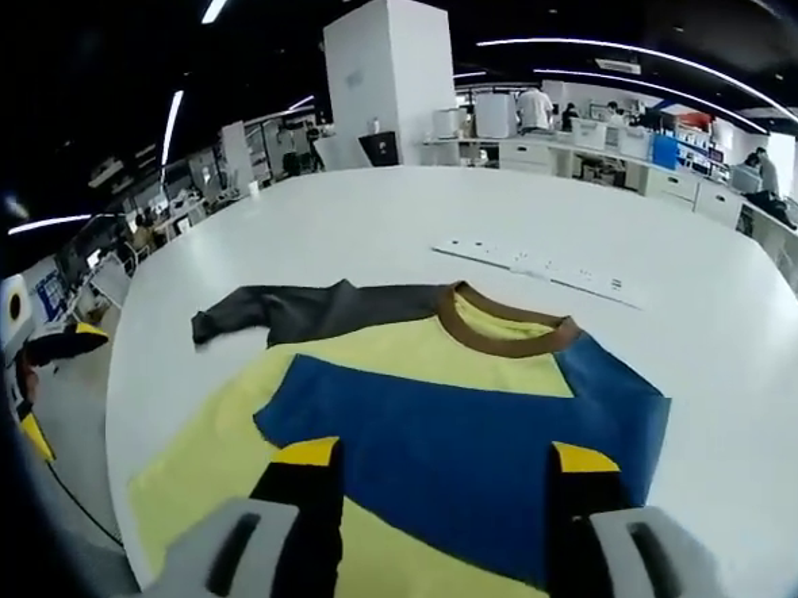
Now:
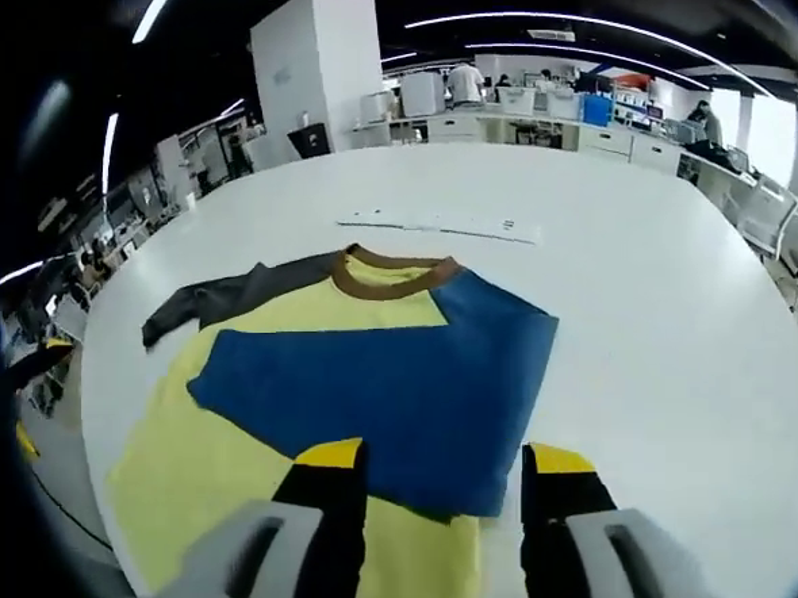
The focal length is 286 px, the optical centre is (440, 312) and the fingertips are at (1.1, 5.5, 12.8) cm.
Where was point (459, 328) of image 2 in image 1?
[585, 402]
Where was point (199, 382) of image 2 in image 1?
[266, 413]
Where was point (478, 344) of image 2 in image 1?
[604, 424]
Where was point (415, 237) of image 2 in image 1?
[520, 282]
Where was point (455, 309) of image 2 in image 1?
[579, 379]
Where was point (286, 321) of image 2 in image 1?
[383, 360]
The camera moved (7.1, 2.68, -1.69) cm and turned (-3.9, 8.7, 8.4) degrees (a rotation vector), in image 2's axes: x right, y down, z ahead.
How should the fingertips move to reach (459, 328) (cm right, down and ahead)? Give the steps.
Match in image 1: (585, 402)
Lens distortion: too large to triangulate
Depth ≈ 21.9 cm
Right of the camera = (x - centre x) · depth / focal length = (459 - 440) · 21.9 / 286 = 1.5 cm
Down from the camera = (y - centre y) · depth / focal length = (328 - 312) · 21.9 / 286 = 1.2 cm
From the fingertips = (right, down, depth) - fingertips = (1.5, 1.2, 21.9) - (1.1, 5.5, 12.8) = (0.4, -4.3, 9.1) cm
Between the fingers? no
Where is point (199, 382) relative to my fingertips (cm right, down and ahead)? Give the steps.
Match in image 1: (266, 413)
Lens distortion: noticeable, but triangulation still works here
With the camera's turn undone = (266, 413) rotated by (3.9, -8.7, -8.4) degrees = (223, 431)
Disparity in y = 431 - 382 = 49 px
Pixels from centre = 431 - 312 = 119 px
Depth = (focal length · move down - pixels from centre · move ahead) / disparity = (286 · 2.68 - 119 · (-1.69)) / 49 = (766.48 - (-201.11)) / 49 = 967.59 / 49 = 19.7 cm
Right of the camera ≈ -23.3 cm
Down from the camera ≈ 6.8 cm
From the fingertips = (right, down, depth) - fingertips = (-23.3, 6.8, 19.7) - (1.1, 5.5, 12.8) = (-24.4, 1.3, 6.9) cm
Between the fingers? no
